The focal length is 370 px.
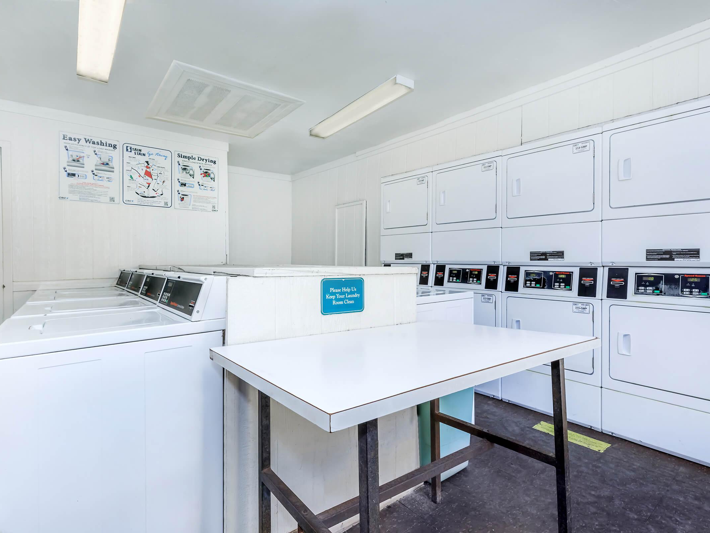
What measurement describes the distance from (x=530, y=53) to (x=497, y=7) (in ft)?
2.08

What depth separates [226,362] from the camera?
1.12 metres

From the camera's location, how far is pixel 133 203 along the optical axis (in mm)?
3968

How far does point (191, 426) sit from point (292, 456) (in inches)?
16.1

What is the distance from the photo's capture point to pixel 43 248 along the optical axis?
139 inches

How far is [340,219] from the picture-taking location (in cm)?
530

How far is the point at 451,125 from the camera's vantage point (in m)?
3.78

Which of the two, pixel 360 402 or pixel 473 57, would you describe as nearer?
pixel 360 402

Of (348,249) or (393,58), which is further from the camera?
(348,249)

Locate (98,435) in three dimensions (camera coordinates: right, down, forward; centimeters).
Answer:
(-81, 53, 116)

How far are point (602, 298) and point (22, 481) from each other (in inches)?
118

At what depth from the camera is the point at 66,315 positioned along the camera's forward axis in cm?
155

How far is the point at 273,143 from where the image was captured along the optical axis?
4.61 metres

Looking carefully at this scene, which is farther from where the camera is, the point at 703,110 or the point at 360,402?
the point at 703,110

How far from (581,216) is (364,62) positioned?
194 centimetres

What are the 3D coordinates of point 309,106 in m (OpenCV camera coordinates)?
(-0.44, -1.53, 3.49)

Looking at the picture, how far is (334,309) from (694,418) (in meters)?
2.24

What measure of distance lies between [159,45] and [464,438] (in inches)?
127

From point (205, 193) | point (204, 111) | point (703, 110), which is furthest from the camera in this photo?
point (205, 193)

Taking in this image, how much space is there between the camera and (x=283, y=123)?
13.0ft

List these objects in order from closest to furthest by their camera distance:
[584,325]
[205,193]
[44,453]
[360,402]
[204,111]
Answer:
[360,402] < [44,453] < [584,325] < [204,111] < [205,193]

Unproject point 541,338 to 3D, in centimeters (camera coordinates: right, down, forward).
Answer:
(72, 28, 140)

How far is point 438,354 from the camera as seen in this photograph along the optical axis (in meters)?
1.17
